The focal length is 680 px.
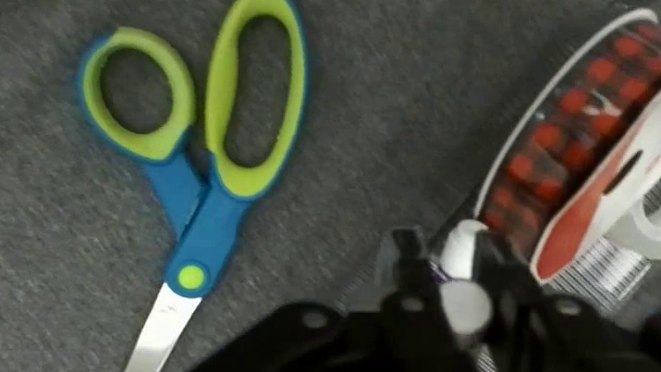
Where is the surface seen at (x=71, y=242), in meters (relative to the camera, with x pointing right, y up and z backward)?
(-0.102, -0.022, -0.267)

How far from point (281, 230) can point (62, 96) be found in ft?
0.325

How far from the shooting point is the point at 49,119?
0.256 m

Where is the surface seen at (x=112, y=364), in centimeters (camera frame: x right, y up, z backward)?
(-9.1, -7.4, -28.1)

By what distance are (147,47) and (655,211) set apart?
224mm

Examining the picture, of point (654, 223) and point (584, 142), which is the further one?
point (654, 223)

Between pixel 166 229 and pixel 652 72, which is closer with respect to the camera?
pixel 652 72

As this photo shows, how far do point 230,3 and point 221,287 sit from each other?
114 mm

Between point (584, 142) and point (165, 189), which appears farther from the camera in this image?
point (165, 189)

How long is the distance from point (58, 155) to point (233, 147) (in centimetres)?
6.6

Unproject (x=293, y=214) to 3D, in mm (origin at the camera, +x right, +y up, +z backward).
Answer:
(-15, -12, -282)

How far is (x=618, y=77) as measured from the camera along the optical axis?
21.1cm

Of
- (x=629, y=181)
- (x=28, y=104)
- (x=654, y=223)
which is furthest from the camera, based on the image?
(x=654, y=223)

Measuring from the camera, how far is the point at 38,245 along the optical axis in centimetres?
26.5

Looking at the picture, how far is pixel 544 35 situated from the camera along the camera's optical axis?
11.20 inches

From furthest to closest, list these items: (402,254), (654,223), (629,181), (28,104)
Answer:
(654,223) > (28,104) > (629,181) > (402,254)

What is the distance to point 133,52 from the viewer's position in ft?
0.838

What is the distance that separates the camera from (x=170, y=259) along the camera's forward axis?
26.7 centimetres

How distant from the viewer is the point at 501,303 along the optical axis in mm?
150

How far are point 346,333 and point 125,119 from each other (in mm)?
167

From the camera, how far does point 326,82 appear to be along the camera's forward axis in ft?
0.893

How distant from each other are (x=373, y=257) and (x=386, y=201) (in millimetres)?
26

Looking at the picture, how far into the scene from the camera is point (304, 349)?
0.112 meters
